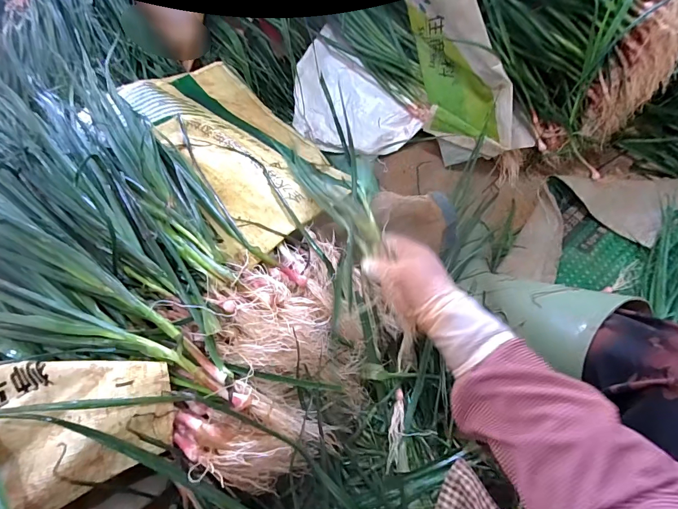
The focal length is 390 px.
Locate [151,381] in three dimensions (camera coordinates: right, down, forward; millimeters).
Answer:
(-167, 113, 346)

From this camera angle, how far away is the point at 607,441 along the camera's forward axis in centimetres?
25.5

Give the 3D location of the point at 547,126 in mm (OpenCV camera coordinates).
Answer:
(391, -240, 729)

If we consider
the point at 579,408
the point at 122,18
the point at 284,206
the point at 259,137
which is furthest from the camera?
the point at 122,18

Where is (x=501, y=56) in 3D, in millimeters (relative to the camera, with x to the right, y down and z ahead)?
(268, -327, 642)

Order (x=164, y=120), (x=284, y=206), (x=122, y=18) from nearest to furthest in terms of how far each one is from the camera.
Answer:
(x=284, y=206), (x=164, y=120), (x=122, y=18)

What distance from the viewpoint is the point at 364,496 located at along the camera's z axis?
0.48 meters

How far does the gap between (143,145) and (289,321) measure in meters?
0.30

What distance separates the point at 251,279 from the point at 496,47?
1.802 feet

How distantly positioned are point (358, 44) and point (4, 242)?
708 millimetres

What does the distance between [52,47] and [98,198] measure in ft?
1.68

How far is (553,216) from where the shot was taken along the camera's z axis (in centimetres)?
70.7

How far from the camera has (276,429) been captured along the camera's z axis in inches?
14.94

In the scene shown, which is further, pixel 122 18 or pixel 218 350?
pixel 122 18

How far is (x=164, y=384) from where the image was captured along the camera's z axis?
351mm

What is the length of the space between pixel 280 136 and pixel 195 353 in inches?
18.69

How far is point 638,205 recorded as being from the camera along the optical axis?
71.3 cm

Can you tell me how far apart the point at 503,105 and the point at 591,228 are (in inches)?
10.91

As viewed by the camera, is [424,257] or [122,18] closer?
[424,257]

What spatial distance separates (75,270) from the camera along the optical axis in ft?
1.28

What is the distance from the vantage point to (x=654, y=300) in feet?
2.08

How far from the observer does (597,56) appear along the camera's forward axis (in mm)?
632

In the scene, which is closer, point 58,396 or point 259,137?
point 58,396
